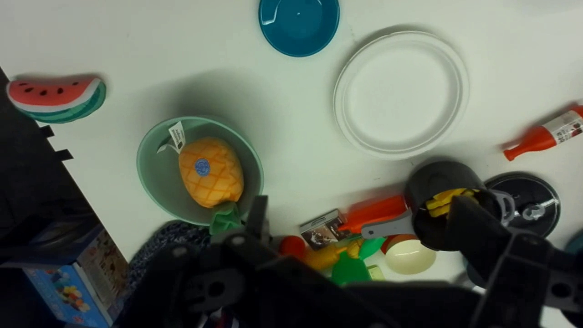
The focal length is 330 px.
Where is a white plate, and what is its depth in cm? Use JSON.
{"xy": [401, 95], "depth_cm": 45.6}
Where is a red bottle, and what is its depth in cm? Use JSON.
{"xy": [537, 138], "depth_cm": 45.4}
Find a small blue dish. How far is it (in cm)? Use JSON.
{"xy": [299, 27], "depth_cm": 41.8}
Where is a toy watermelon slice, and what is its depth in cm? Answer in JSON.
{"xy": [57, 99], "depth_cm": 44.5}
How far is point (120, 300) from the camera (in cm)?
106.5
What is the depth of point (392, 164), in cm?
51.2
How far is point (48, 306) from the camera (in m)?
1.038
